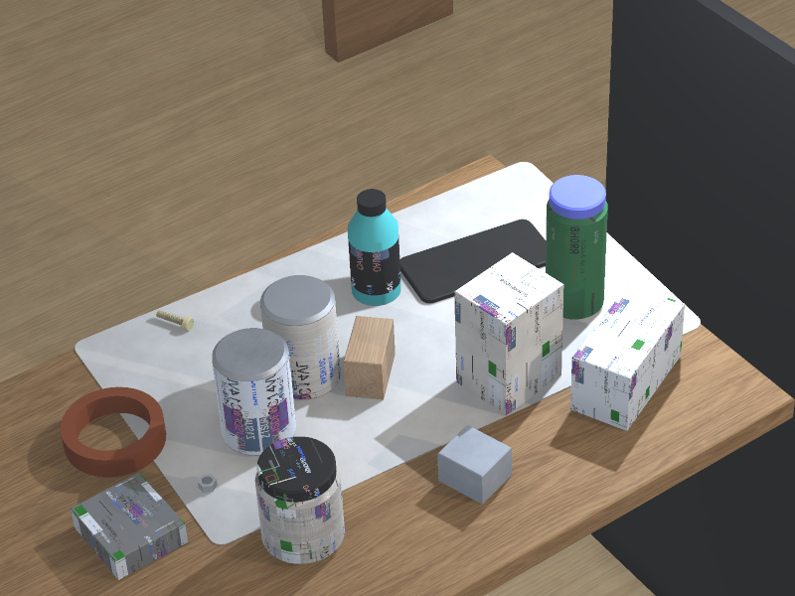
In three-dimensional space, how far apart are pixel (328,223) and the box @ (129,525) in meters? Round it. Tell me briefly. -> Going straight from pixel (328,223) to the box @ (129,525) covers 1.7 m.
As seen in the photo, which lies farther from the camera: pixel (189,231) or the bottle @ (374,250)? Tell me briefly. -> In this photo, of pixel (189,231) and the bottle @ (374,250), the more distant one is pixel (189,231).
Checking: how far is the jar @ (299,500) from my camera right now in meters? Round it. Tell me briefly. -> From the lens, the jar @ (299,500) is about 1.8 m away.
Depth to pixel (98,466), please. (Unit: meters) Round it. Tell me briefly. -> Pixel (98,466) appears at a camera distance of 2.0 m.
Give the depth of pixel (139,529) relative to the camera. (Unit: meters) Round it. Tell me briefly. -> Pixel (139,529) appears at a camera distance of 1.9 m.
